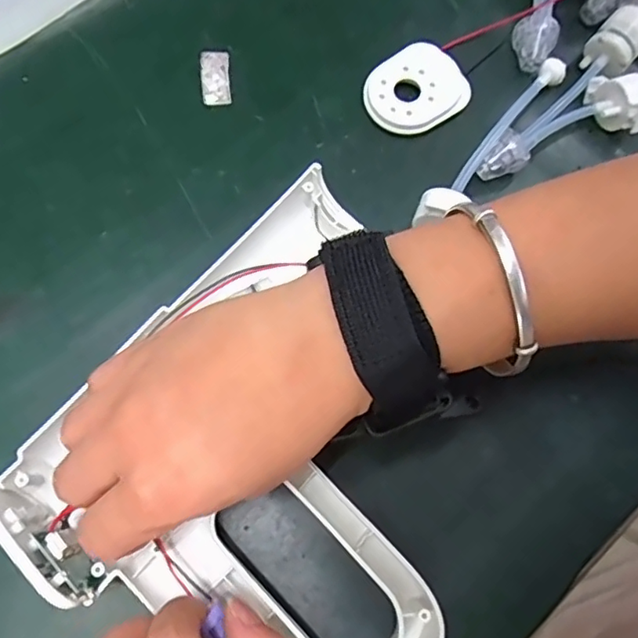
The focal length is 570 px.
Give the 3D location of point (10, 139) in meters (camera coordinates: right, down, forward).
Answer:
(-0.169, -0.098, 0.313)

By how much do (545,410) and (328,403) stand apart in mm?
151

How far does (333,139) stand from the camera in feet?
1.06

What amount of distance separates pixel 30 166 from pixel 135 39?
3.78 inches

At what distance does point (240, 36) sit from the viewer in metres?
0.34

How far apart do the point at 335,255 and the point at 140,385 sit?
0.08m

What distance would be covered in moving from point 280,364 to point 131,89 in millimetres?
223

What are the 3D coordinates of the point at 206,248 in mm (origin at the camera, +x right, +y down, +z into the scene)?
(-60, -38, 303)

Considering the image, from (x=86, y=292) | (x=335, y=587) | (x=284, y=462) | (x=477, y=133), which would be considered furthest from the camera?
(x=477, y=133)

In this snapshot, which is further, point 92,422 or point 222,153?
point 222,153

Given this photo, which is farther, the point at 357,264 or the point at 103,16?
the point at 103,16

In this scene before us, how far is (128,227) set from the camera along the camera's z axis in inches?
11.96

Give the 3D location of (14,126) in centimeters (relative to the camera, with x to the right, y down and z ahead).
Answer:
(-16.8, -10.6, 31.5)

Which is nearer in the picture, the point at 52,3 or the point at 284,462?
the point at 284,462

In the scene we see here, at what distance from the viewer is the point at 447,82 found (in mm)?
322

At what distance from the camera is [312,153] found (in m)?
0.32

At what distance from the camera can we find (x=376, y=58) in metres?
0.34

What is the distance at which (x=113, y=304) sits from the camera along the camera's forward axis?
29.0 cm

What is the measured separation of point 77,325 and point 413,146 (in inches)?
8.03

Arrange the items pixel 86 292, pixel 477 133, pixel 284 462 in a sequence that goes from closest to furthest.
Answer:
1. pixel 284 462
2. pixel 86 292
3. pixel 477 133

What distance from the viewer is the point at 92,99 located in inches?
12.67

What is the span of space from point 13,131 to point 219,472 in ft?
0.81

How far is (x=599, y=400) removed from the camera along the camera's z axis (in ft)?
0.94
